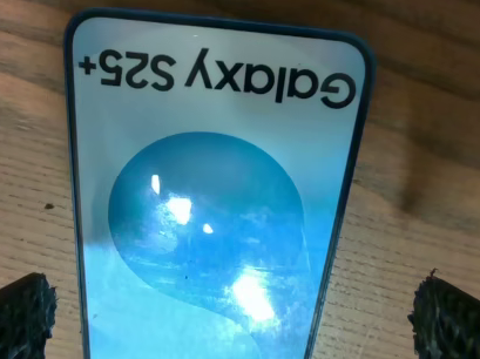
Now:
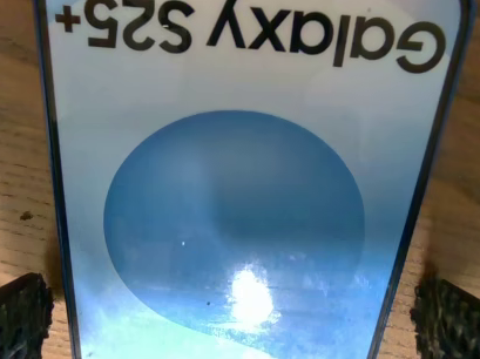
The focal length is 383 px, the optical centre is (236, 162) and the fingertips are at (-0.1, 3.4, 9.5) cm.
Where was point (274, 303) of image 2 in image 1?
[236, 278]
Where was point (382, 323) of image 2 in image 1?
[321, 297]
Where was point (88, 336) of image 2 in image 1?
[94, 301]
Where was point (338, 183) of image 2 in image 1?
[282, 187]
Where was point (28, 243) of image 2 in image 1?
[50, 227]
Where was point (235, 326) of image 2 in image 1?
[207, 296]
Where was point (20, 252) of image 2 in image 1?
[43, 235]
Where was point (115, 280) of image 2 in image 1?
[116, 257]
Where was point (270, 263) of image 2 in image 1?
[233, 247]
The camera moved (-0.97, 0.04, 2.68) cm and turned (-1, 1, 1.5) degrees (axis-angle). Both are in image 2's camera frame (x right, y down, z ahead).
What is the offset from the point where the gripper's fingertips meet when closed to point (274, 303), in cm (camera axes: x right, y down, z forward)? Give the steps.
In image 1: (236, 278)
Lens distortion: small
With the camera's turn undone = (236, 278) rotated by (1, -1, -1.5) degrees = (232, 271)
Shift in x = 232 − 274 = -42 px
Pixels from centre = 232 − 236 = -4 px
Depth = (focal length × move right − pixels from centre × move ahead) ÷ shift = (383 × (-0.97) − (-4) × 2.68) ÷ (-42) = (-371.51 − (-10.72)) ÷ (-42) = -360.79 ÷ (-42) = 8.6 cm
Right of the camera = (x − centre x) × depth ÷ focal length = (274 − 236) × 8.6 ÷ 383 = 0.9 cm
Down from the camera = (y − centre y) × depth ÷ focal length = (303 − 162) × 8.6 ÷ 383 = 3.2 cm
From the fingertips = (right, down, depth) − fingertips = (0.9, 3.2, 8.6) − (-0.1, 3.4, 9.5) = (1.0, -0.2, -0.9) cm
Between the fingers? yes
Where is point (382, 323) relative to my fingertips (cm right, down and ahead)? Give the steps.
In image 1: (321, 297)
Lens distortion: small
With the camera's turn undone = (321, 297) rotated by (1, -1, -1.5) degrees = (317, 287)
Shift in x = 317 − 382 = -65 px
Pixels from centre = 317 − 236 = 81 px
Depth = (focal length × move right − pixels from centre × move ahead) ÷ shift = (383 × (-0.97) − 81 × 2.68) ÷ (-65) = (-371.51 − 217.08) ÷ (-65) = -588.59 ÷ (-65) = 9.1 cm
Right of the camera = (x − centre x) × depth ÷ focal length = (382 − 236) × 9.1 ÷ 383 = 3.5 cm
Down from the camera = (y − centre y) × depth ÷ focal length = (323 − 162) × 9.1 ÷ 383 = 3.8 cm
From the fingertips = (right, down, depth) − fingertips = (3.5, 3.8, 9.1) − (-0.1, 3.4, 9.5) = (3.6, 0.4, -0.4) cm
Between the fingers? maybe
